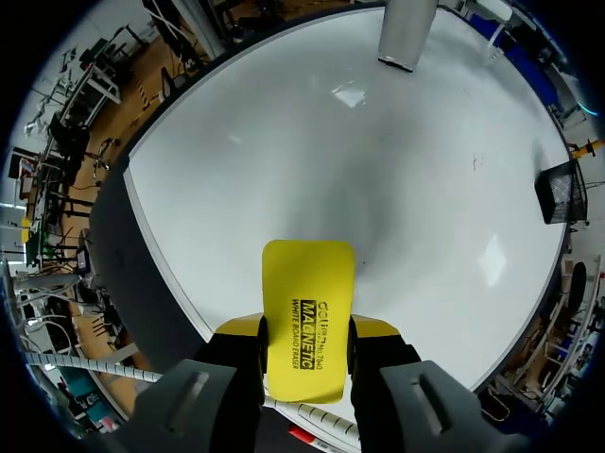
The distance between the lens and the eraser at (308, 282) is 96mm.
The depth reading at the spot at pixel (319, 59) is 174mm.
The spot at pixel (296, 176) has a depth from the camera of 168mm.
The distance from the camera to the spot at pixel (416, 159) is 160mm.
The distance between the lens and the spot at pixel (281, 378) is 89mm.
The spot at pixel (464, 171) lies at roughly 155mm from the camera.
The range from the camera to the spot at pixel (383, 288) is 158mm.
